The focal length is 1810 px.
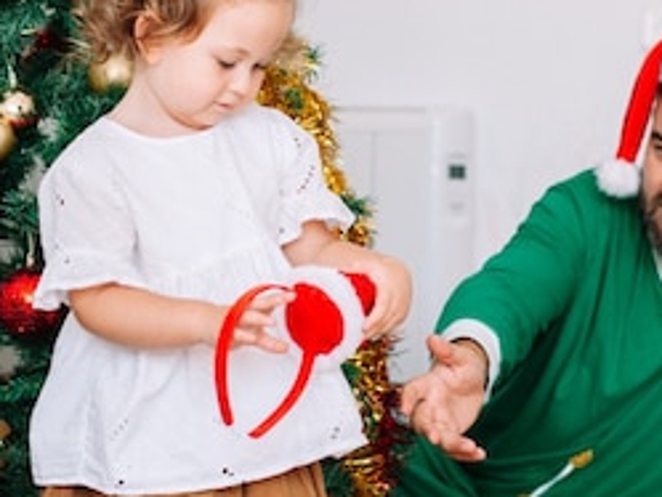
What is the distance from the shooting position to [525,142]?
3.38 meters

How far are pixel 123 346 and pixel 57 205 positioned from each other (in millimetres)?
146

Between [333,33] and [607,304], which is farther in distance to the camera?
[333,33]

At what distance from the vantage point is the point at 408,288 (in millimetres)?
1689

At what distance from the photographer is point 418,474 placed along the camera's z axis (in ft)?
8.34

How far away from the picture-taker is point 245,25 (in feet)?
5.34

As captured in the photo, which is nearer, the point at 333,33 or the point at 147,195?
the point at 147,195

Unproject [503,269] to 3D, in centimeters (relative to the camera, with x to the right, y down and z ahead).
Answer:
(23, 3, 238)

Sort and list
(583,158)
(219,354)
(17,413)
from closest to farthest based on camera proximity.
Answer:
(219,354)
(17,413)
(583,158)

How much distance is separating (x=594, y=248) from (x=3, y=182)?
80 cm

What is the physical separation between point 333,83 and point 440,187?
0.30 meters

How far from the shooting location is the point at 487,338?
218cm

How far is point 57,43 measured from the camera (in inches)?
87.9

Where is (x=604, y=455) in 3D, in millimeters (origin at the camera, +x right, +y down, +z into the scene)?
(361, 273, 2412)

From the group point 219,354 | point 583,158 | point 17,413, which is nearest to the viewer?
point 219,354

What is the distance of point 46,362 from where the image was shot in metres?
2.16

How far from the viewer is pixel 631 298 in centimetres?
245

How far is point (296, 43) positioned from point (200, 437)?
1.35 ft

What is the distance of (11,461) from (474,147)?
57.6 inches

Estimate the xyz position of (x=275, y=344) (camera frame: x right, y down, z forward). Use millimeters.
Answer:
(-48, 82, 1558)

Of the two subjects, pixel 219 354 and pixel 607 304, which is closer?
pixel 219 354

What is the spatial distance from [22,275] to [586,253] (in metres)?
0.78

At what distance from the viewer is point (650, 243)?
245cm
